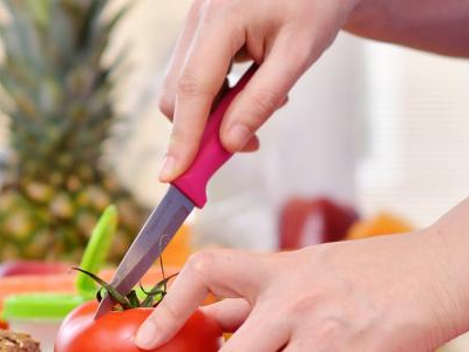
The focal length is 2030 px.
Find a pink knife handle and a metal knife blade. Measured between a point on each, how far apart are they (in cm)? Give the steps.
Pink knife handle: pixel (209, 147), depth ≈ 122.7 cm
Metal knife blade: pixel (149, 244), depth ≈ 122.9 cm
Difference across the image ≈ 6.9 cm
Depth difference = 122.9 − 122.7 = 0.2 cm
Distance = √(difference across the image² + depth difference²) = √(6.9² + 0.2²) = 6.9 cm
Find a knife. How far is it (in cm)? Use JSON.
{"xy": [175, 201], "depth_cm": 122.2}
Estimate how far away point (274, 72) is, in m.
1.231
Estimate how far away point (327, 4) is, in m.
1.277
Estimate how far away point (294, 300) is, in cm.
111.3
